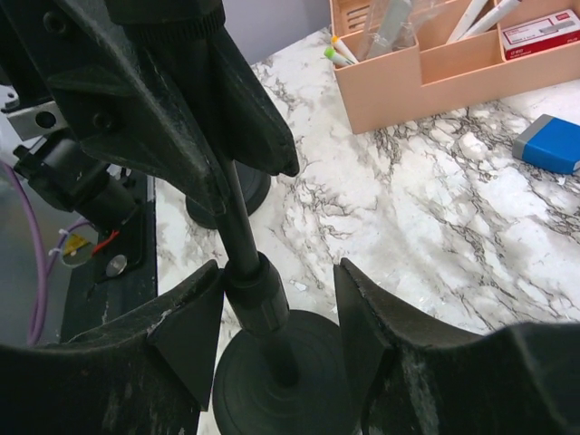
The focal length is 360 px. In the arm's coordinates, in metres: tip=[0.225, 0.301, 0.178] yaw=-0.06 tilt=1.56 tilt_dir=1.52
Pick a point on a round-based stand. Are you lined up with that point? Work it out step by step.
Round-based stand: pixel (252, 405)
Spot straight below the gripper: (278, 266)
Gap right in the image ~ -0.064 m
Gap up in the image ~ -0.026 m
Image right, in the arm's axes = (cos(yaw), sin(yaw)) = (cos(-0.06), sin(-0.06)) = (0.998, -0.060)
Image up, in the arm's axes = (-sin(yaw), cos(yaw)) = (0.060, 0.998)
Move = gap right * image right + gap up * image up = -0.064 * (0.998, -0.060) + (-0.026) * (0.060, 0.998) = (-0.065, -0.022) m
Goal = tip + move = (0.225, 0.301) + (-0.065, -0.022) = (0.160, 0.279) m
Distance to move = sqrt((-0.065)**2 + (-0.022)**2) = 0.069 m
Lined up (within 0.02 m)? 0.069 >= 0.02, so no
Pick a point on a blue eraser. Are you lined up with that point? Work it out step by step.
Blue eraser: pixel (548, 145)
Spot straight below the gripper: (278, 266)
Gap right in the image ~ 0.194 m
Gap up in the image ~ 0.160 m
Image right, in the arm's axes = (cos(yaw), sin(yaw)) = (cos(-0.06), sin(-0.06)) = (0.998, -0.060)
Image up, in the arm's axes = (-sin(yaw), cos(yaw)) = (0.060, 0.998)
Move = gap right * image right + gap up * image up = 0.194 * (0.998, -0.060) + 0.160 * (0.060, 0.998) = (0.203, 0.148) m
Goal = tip + move = (0.225, 0.301) + (0.203, 0.148) = (0.428, 0.449) m
Distance to move = sqrt(0.203**2 + 0.148**2) = 0.251 m
Lined up (within 0.02 m)? 0.251 >= 0.02, so no
